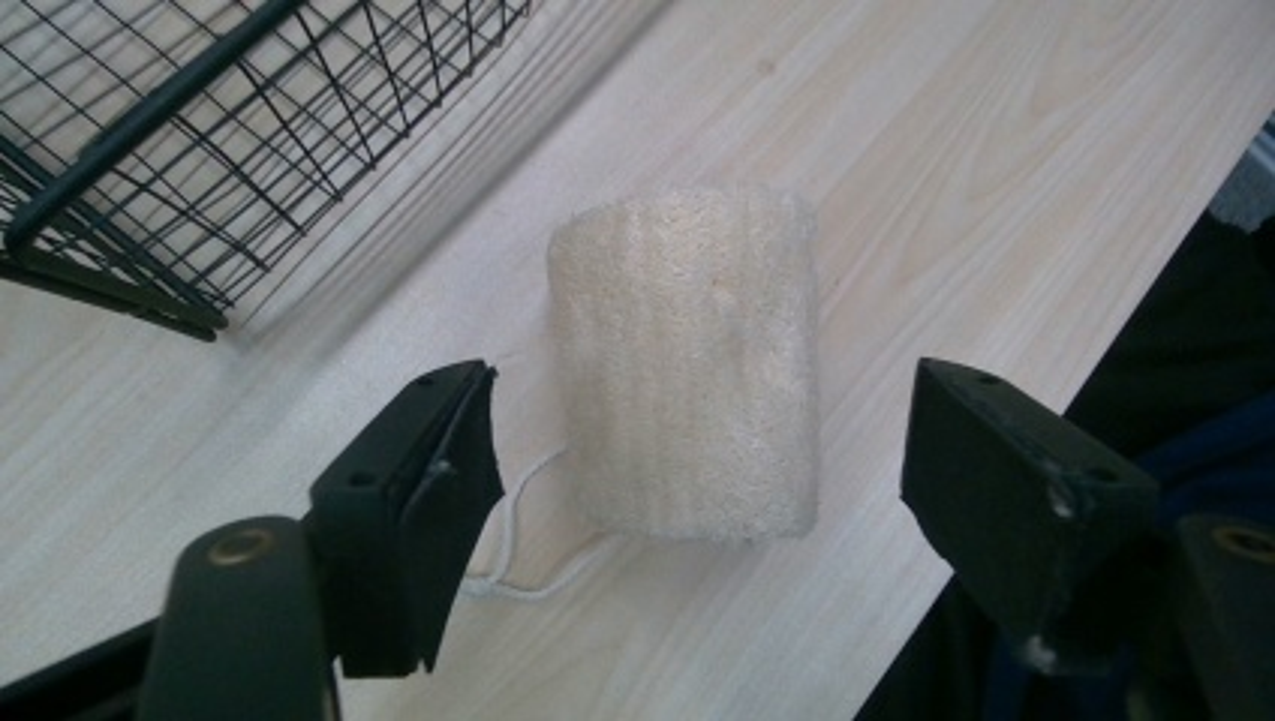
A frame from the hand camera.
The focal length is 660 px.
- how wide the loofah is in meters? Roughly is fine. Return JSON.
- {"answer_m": 0.06}
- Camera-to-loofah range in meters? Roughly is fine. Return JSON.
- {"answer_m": 0.13}
